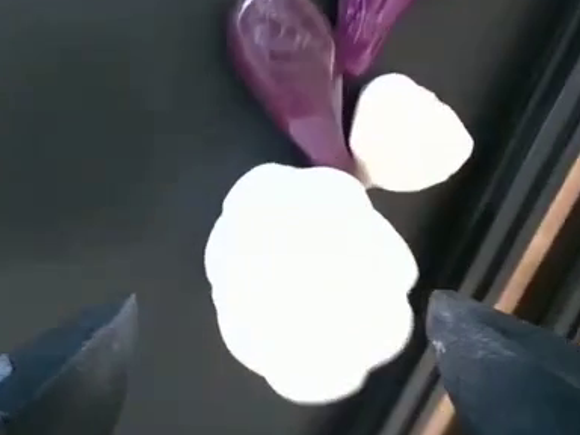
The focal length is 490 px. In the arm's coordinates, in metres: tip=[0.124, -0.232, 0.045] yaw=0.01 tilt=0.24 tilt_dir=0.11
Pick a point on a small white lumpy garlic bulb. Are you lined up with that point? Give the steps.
Small white lumpy garlic bulb: pixel (410, 139)
Where the gripper would land: (266, 277)
Gap right in the image ~ 0.048 m
Gap up in the image ~ 0.034 m
Image right, in the arm's axes = (cos(yaw), sin(yaw)) = (cos(0.01), sin(0.01)) = (1.000, 0.010)
Image up, in the arm's axes = (-sin(yaw), cos(yaw)) = (-0.010, 1.000)
Move = gap right * image right + gap up * image up = 0.048 * (1.000, 0.010) + 0.034 * (-0.010, 1.000) = (0.048, 0.034) m
Target = tip + move = (0.124, -0.232) + (0.048, 0.034) = (0.172, -0.198) m
Distance to move = sqrt(0.048**2 + 0.034**2) = 0.059 m
Lined up (within 0.02 m)? 0.059 >= 0.02, so no
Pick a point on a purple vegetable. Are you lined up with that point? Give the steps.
Purple vegetable: pixel (278, 32)
Where the gripper would land: (266, 277)
Gap right in the image ~ 0.009 m
Gap up in the image ~ 0.063 m
Image right, in the arm's axes = (cos(yaw), sin(yaw)) = (cos(0.01), sin(0.01)) = (1.000, 0.010)
Image up, in the arm's axes = (-sin(yaw), cos(yaw)) = (-0.010, 1.000)
Move = gap right * image right + gap up * image up = 0.009 * (1.000, 0.010) + 0.063 * (-0.010, 1.000) = (0.008, 0.063) m
Target = tip + move = (0.124, -0.232) + (0.008, 0.063) = (0.132, -0.169) m
Distance to move = sqrt(0.008**2 + 0.063**2) = 0.064 m
Lined up (within 0.02 m)? 0.064 >= 0.02, so no
